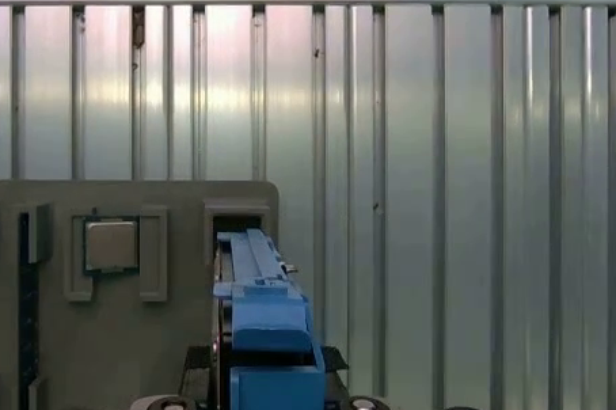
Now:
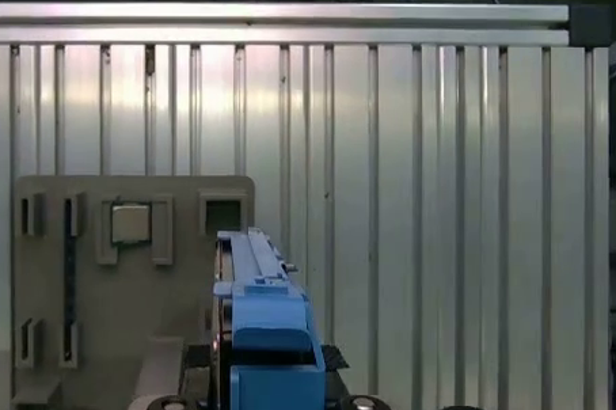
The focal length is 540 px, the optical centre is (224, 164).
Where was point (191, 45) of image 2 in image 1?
[194, 6]
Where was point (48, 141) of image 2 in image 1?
[2, 136]
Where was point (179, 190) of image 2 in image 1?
[177, 201]
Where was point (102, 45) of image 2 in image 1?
[74, 6]
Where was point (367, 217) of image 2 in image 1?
[429, 237]
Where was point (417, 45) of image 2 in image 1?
[496, 5]
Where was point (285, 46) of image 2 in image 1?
[320, 8]
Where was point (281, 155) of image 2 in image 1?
[314, 154]
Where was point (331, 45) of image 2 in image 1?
[382, 5]
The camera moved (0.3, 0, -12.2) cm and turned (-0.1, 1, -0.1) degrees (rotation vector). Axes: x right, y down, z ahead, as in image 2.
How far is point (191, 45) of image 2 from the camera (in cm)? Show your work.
In image 1: (194, 6)
Lens distortion: small
Corrected for the turn = (194, 6) rotated by (0.1, -1, 0.1) degrees = (185, 5)
Parallax in y = 5 - 45 = -40 px
Pixels from centre = 5 - 164 = -159 px
Depth = (focal length × move down - pixels from centre × move ahead) / parallax = (540 × 0 - (-159) × (-12.2)) / (-40) = (0 - 1939.8) / (-40) = -1939.8 / (-40) = 48.5 cm
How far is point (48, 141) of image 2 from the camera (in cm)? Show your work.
In image 1: (2, 136)
Lens distortion: small
Corrected for the turn = (2, 136) rotated by (0.1, -1, 0.1) degrees = (-9, 134)
Parallax in x = -9 - 48 = -57 px
Pixels from centre = -9 - 224 = -233 px
Depth = (focal length × move right - pixels from centre × move ahead) / parallax = (540 × 0.3 - (-233) × (-12.2)) / (-57) = (162 - 2842.6) / (-57) = -2680.6 / (-57) = 47.0 cm
